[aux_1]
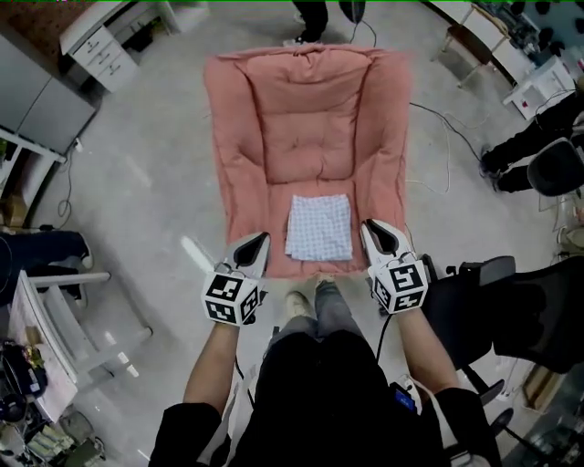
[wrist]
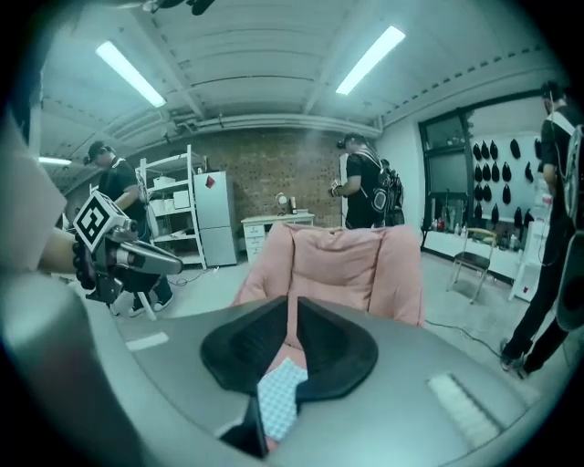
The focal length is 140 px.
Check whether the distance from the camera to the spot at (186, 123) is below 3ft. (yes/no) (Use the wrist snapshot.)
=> no
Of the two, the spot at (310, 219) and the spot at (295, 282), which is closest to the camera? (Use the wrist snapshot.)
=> The spot at (295, 282) is nearer the lens.
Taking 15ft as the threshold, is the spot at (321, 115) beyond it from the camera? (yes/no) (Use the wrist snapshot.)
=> no
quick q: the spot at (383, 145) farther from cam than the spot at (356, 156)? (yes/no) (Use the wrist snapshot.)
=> yes
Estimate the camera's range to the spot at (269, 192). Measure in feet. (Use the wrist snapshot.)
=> 8.9ft from the camera.
